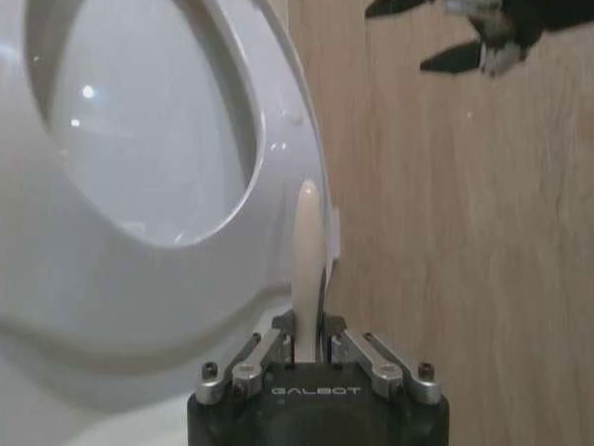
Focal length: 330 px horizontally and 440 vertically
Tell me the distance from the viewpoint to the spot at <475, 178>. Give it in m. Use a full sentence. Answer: The camera sees the spot at <475, 178> at a depth of 0.582 meters.
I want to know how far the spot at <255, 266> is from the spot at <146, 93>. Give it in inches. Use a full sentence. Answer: Measured in 3D, the distance from the spot at <255, 266> to the spot at <146, 93> is 7.9 inches.
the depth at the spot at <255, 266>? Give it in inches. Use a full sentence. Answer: Looking through the camera, the spot at <255, 266> is about 11.9 inches away.
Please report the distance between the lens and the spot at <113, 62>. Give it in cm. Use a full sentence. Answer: The spot at <113, 62> has a depth from the camera of 34.8 centimeters.
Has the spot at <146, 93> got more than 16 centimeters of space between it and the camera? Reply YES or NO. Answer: YES.
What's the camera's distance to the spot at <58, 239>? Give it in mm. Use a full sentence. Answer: From where the picture was taken, the spot at <58, 239> is about 206 millimeters away.
